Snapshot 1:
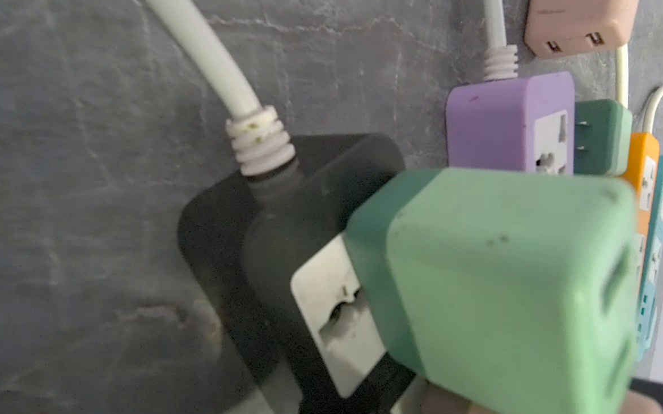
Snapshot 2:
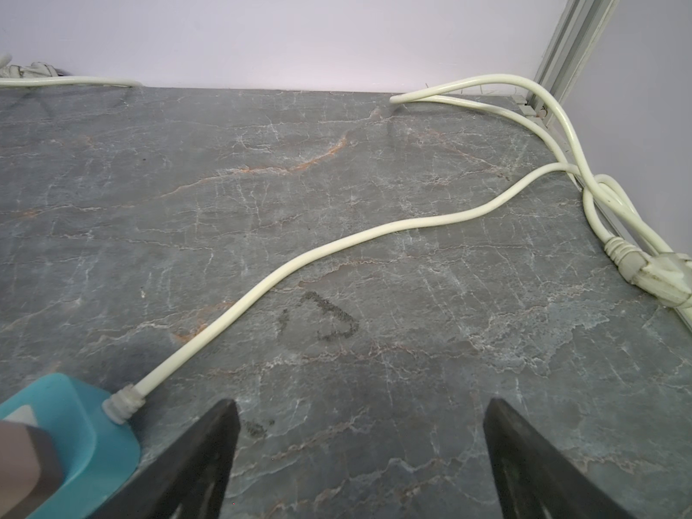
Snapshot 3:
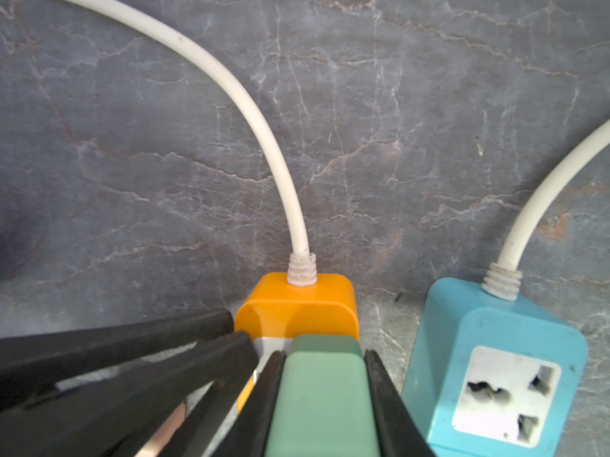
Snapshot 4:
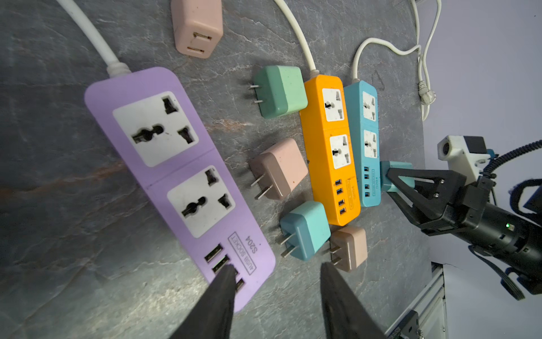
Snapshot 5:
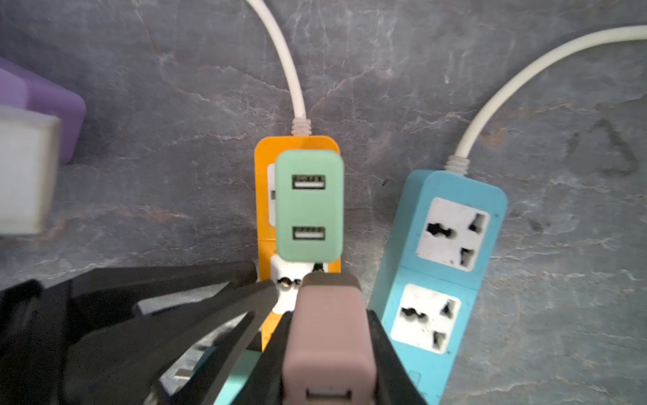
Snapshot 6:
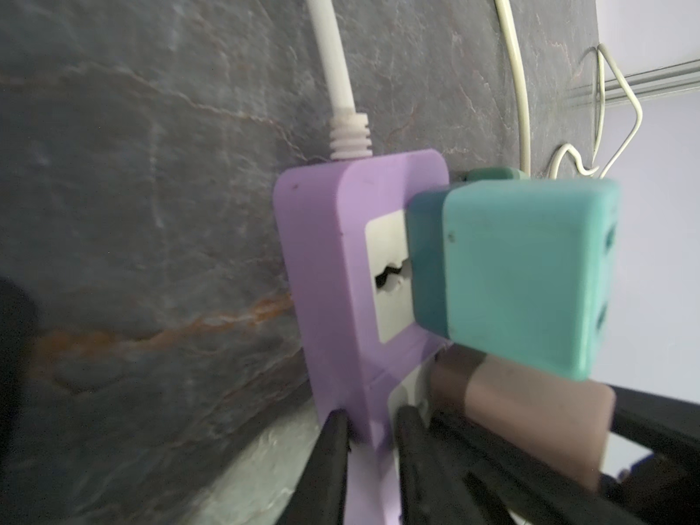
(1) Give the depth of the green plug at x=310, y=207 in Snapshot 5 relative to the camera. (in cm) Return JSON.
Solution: {"value_cm": 8.4}
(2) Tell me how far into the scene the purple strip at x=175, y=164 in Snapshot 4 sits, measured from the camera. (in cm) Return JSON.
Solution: {"value_cm": 11.8}
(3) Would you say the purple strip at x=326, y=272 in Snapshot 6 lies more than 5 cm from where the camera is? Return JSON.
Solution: {"value": true}
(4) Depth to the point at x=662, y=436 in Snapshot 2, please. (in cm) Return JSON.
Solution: {"value_cm": 14.6}
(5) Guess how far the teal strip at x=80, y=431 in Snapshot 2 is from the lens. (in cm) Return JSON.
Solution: {"value_cm": 12.3}
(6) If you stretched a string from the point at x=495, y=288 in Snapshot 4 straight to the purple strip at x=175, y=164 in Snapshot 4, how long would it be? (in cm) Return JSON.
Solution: {"value_cm": 74.5}
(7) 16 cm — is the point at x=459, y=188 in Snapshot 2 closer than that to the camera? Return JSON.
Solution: {"value": false}
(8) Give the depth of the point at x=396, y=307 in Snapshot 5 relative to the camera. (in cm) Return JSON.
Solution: {"value_cm": 13.4}
